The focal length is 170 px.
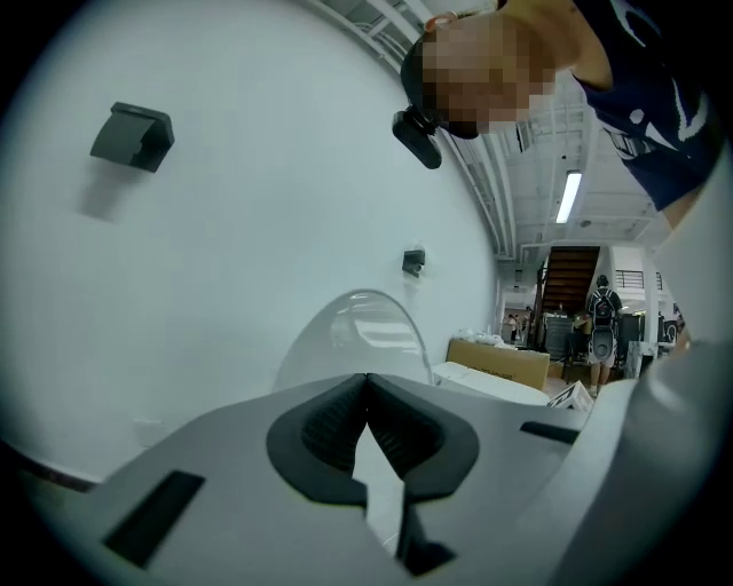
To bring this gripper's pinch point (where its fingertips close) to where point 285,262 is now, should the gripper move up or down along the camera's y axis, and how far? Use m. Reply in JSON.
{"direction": "up", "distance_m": 0.142}

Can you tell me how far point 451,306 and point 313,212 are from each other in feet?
4.124

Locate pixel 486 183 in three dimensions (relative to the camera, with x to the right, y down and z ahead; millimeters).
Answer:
(1606, -1464, 1854)

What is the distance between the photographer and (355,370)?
27.2 centimetres

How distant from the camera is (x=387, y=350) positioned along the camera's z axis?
317 mm

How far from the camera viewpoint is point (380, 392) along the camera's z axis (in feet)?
0.296

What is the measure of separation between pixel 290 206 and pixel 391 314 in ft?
1.507

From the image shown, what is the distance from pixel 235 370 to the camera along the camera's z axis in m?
0.397

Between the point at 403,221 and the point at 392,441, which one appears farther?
the point at 403,221

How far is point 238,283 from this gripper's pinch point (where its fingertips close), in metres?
0.474

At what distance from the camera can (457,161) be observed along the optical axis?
5.144ft

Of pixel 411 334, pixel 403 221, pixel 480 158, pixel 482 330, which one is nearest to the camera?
pixel 411 334

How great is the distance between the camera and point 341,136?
59.6 centimetres

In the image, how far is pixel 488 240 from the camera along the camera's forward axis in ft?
7.911

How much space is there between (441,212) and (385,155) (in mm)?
645

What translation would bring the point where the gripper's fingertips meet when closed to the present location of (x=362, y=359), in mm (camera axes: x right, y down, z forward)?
(-17, 64, 173)

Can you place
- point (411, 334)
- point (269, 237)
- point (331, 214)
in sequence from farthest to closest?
point (331, 214), point (269, 237), point (411, 334)

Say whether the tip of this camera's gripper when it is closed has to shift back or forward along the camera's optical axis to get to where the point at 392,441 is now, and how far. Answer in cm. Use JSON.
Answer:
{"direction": "back", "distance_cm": 3.2}

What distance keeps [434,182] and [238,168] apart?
1260 millimetres

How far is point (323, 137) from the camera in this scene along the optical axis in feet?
1.778

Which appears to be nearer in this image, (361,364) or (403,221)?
(361,364)

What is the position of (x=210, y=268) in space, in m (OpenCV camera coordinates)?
(-0.408, -0.060, 0.356)

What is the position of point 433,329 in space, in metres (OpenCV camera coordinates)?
(0.457, 0.262, 1.144)

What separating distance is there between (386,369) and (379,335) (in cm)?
6.7

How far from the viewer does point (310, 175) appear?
20.86 inches

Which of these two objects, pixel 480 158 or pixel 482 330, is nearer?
pixel 480 158

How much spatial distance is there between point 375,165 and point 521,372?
5.595ft
